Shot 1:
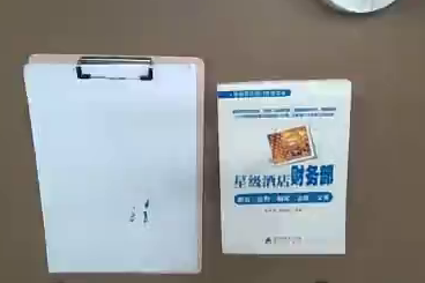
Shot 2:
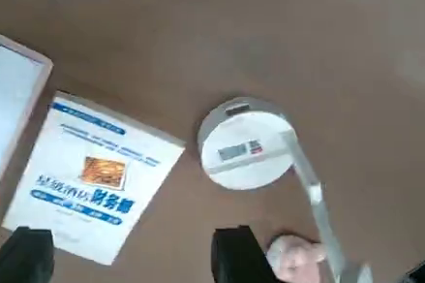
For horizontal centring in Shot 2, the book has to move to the right.
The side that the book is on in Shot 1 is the right.
